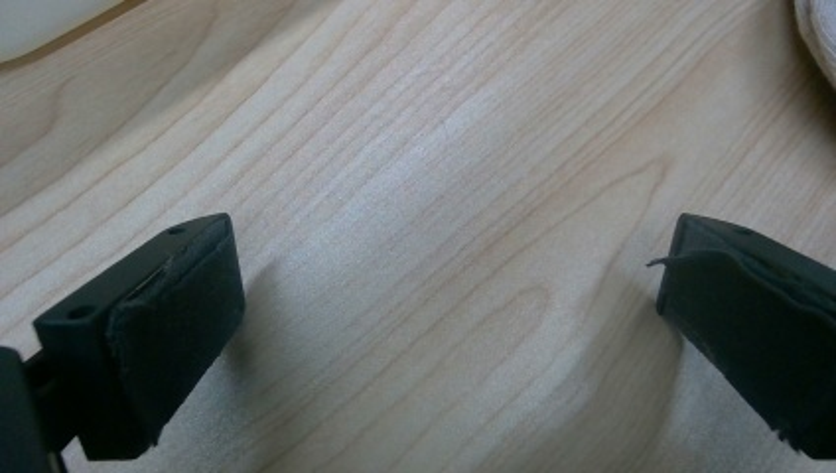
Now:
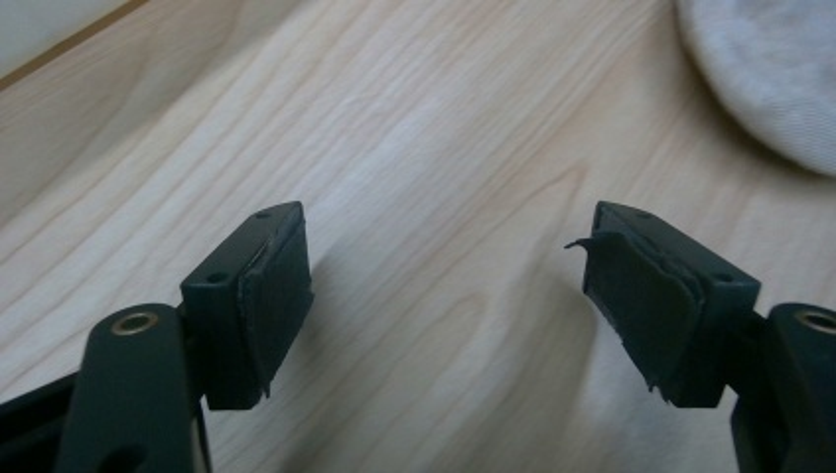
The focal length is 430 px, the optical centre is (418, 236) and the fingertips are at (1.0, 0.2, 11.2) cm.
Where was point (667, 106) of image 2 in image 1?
[769, 101]
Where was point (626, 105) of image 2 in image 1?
[721, 96]
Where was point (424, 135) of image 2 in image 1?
[497, 112]
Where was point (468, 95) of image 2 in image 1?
[544, 75]
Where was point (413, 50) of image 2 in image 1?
[487, 24]
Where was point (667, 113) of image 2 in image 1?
[768, 108]
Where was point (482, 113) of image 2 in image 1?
[559, 94]
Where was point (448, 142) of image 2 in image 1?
[521, 123]
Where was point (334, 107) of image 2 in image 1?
[401, 78]
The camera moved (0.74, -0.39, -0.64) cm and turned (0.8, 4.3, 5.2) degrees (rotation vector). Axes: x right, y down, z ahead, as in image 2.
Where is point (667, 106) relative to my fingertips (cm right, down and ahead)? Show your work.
Same point in image 1: (769, 101)
Lens distortion: small
Without the rotation = (769, 101) rotated by (-0.8, -4.3, -5.2) degrees = (705, 87)
Parallax in x = 705 - 667 = 38 px
Pixels from centre = 705 - 418 = 287 px
Depth = (focal length × move right - pixels from centre × move ahead) / parallax = (430 × 0.74 - 287 × (-0.64)) / 38 = (318.2 - (-183.68)) / 38 = 501.88 / 38 = 13.2 cm
Right of the camera = (x - centre x) × depth / focal length = (667 - 418) × 13.2 / 430 = 7.6 cm
Down from the camera = (y - centre y) × depth / focal length = (106 - 236) × 13.2 / 430 = -4.0 cm
From the fingertips = (right, down, depth) - fingertips = (7.6, -4.0, 13.2) - (1.0, 0.2, 11.2) = (6.6, -4.2, 2.0) cm
Is that point where the fingertips would close? no
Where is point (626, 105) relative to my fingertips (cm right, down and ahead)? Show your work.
Same point in image 1: (721, 96)
Lens distortion: small
Without the rotation = (721, 96) rotated by (-0.8, -4.3, -5.2) degrees = (661, 85)
Parallax in x = 661 - 626 = 35 px
Pixels from centre = 661 - 418 = 243 px
Depth = (focal length × move right - pixels from centre × move ahead) / parallax = (430 × 0.74 - 243 × (-0.64)) / 35 = (318.2 - (-155.52)) / 35 = 473.72 / 35 = 13.5 cm
Right of the camera = (x - centre x) × depth / focal length = (626 - 418) × 13.5 / 430 = 6.5 cm
Down from the camera = (y - centre y) × depth / focal length = (105 - 236) × 13.5 / 430 = -4.1 cm
From the fingertips = (right, down, depth) - fingertips = (6.5, -4.1, 13.5) - (1.0, 0.2, 11.2) = (5.5, -4.3, 2.3) cm
Is that point where the fingertips would close? no
